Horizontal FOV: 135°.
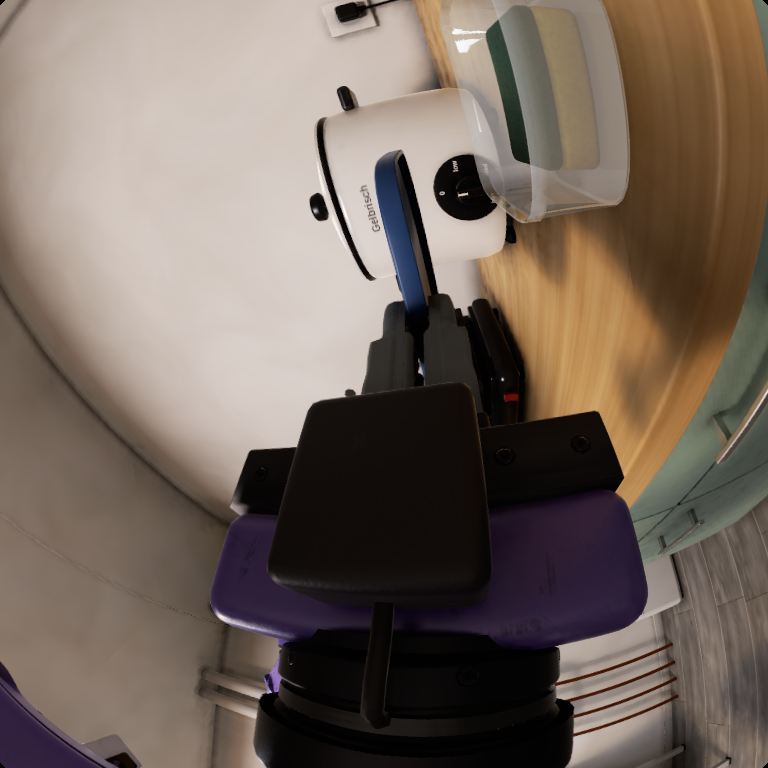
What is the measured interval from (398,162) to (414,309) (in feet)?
0.401

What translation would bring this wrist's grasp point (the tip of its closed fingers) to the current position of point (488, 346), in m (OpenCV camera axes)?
(0.144, -0.029, 0.334)

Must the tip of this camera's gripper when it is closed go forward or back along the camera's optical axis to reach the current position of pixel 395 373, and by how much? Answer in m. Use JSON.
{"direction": "back", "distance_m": 0.044}

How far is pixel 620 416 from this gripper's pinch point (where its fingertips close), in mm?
148

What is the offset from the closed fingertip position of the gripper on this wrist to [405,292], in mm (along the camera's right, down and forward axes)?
(-10, -7, -26)

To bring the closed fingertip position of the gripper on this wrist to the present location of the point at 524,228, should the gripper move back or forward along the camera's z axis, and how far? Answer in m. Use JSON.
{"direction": "forward", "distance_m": 0.140}

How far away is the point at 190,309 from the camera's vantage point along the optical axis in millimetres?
778

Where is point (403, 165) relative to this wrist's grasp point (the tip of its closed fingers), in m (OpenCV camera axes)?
(-0.006, -0.115, 0.028)

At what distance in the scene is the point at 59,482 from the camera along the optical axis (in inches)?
34.08

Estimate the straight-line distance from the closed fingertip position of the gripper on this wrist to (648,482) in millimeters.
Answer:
215

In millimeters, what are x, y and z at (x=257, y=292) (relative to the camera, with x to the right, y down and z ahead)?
(-316, -228, 749)

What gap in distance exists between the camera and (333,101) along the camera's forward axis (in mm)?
446

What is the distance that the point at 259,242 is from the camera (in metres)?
0.657

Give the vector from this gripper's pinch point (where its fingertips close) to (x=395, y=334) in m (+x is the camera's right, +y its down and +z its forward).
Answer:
(-0.014, 0.011, -0.028)

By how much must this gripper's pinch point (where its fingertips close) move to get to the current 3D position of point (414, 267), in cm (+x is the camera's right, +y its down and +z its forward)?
(-0.7, -1.5, -3.4)

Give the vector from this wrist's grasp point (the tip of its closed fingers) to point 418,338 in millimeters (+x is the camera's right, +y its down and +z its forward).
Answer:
(-3, 10, -11)

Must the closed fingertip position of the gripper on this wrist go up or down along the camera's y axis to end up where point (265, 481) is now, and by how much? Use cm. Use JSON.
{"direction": "down", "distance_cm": 5.5}

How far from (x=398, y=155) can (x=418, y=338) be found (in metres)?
0.091

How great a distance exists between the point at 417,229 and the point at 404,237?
4.95 inches

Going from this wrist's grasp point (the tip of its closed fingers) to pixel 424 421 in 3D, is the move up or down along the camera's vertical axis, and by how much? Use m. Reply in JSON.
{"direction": "down", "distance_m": 0.036}
